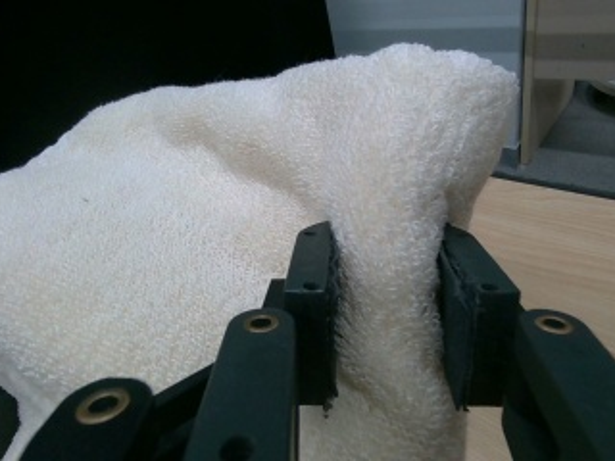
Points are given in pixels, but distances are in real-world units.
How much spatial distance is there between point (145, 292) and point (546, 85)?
1.597 metres

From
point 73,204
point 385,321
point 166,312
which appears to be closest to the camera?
point 385,321

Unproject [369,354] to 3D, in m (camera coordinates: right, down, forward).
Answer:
(0.014, 0.027, 0.090)

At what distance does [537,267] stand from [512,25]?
1.107m

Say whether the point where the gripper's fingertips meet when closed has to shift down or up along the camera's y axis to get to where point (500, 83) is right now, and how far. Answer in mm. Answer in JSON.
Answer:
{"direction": "up", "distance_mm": 42}

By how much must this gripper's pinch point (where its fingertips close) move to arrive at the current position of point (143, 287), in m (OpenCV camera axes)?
(-0.065, 0.010, 0.012)

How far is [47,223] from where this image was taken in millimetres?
157

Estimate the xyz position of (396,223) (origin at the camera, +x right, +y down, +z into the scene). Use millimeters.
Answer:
(20, -1, 90)

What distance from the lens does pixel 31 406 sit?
123 millimetres

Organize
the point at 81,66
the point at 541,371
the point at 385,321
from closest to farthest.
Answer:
the point at 541,371 → the point at 385,321 → the point at 81,66

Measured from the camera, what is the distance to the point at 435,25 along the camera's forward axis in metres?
1.308

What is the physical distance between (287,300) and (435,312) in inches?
1.33

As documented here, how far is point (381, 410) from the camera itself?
90mm

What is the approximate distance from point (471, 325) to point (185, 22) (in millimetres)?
1312

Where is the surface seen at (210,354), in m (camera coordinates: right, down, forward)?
(-0.022, 0.028, 0.097)

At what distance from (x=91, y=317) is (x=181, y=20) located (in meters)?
1.246

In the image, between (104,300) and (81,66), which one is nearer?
(104,300)

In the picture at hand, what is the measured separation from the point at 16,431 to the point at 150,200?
0.078 m

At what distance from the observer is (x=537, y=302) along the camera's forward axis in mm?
333

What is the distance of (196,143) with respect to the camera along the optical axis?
0.546ft

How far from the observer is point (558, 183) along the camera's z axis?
128.9 centimetres

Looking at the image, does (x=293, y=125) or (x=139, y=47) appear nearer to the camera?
(x=293, y=125)

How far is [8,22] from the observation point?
93.4 centimetres

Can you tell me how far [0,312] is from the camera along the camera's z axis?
0.128m

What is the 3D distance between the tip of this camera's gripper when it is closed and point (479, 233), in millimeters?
343

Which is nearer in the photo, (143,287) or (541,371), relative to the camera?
(541,371)

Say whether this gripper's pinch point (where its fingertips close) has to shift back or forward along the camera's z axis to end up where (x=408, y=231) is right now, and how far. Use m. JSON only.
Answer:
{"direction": "back", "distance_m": 0.022}
